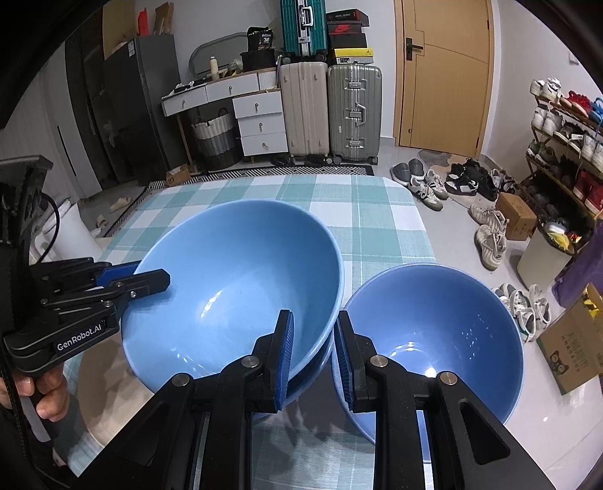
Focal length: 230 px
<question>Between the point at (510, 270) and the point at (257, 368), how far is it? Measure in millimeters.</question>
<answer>Around 1372 millimeters.</answer>
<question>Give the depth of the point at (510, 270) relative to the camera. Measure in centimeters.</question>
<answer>Around 91.2 centimeters.</answer>
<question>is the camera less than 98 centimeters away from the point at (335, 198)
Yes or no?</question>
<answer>Yes.</answer>
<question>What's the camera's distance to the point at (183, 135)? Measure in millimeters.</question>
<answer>Around 1679 millimeters.</answer>
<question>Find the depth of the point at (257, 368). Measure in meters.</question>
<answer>Around 0.077 meters.</answer>
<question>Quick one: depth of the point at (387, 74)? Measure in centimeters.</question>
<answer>Around 152.8 centimeters.</answer>
